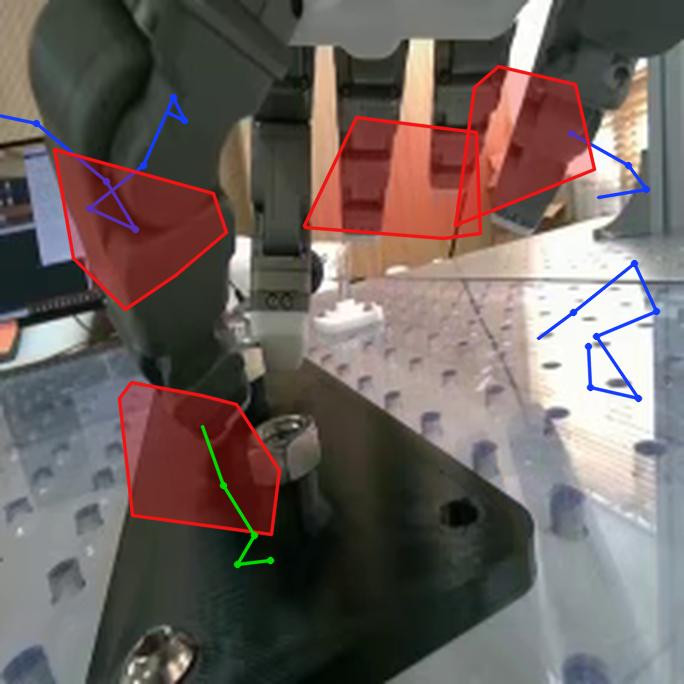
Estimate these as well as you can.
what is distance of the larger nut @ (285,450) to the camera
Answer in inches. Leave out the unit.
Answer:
2.9
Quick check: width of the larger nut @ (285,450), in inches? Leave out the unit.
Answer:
0.5
